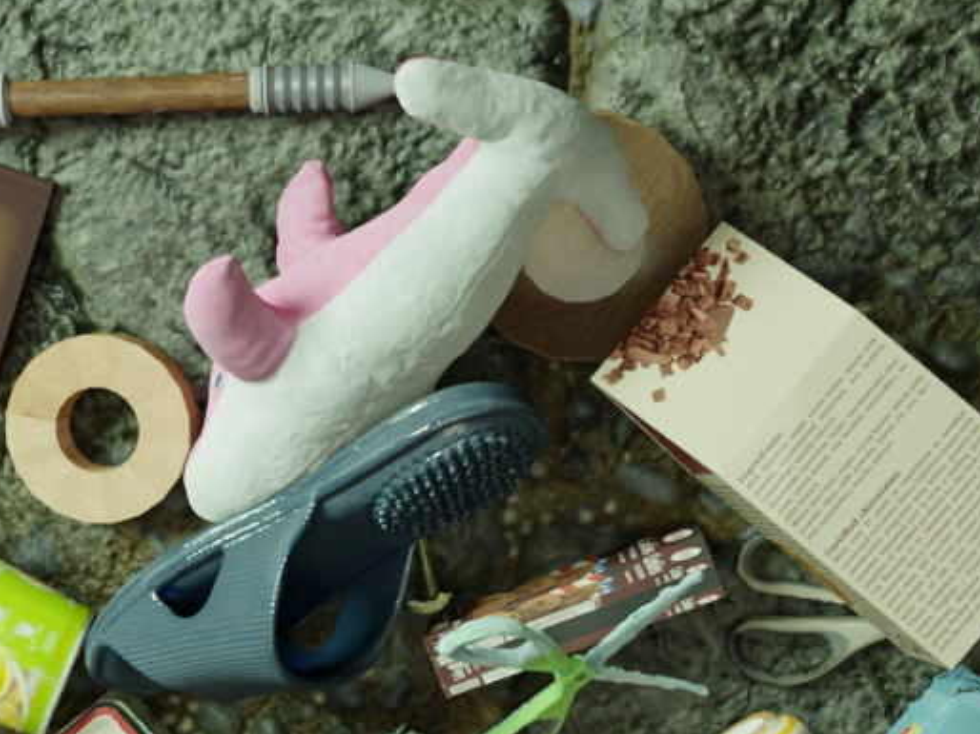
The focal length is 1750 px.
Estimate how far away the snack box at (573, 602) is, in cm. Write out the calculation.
Edge pixels: (430, 661), (712, 558)
Real size ≈ 14.7 cm
Apparent size = sqrt((712 - 430)^2 + (661 - 558)^2) = 300 px
Distance from the camera = focal length * real size / apparent size = 1750 * 14.7 / 300 = 85.8 cm
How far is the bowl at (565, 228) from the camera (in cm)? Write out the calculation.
Edge pixels: (658, 132), (544, 358)
Real size ≈ 12.1 cm
Apparent size = sqrt((658 - 544)^2 + (358 - 132)^2) = 253 px
Distance from the camera = focal length * real size / apparent size = 1750 * 12.1 / 253 = 83.7 cm
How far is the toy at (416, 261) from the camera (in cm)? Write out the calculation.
Edge pixels: (182, 474), (641, 199)
Real size ≈ 24.6 cm
Apparent size = sqrt((641 - 182)^2 + (474 - 199)^2) = 535 px
Distance from the camera = focal length * real size / apparent size = 1750 * 24.6 / 535 = 80.5 cm
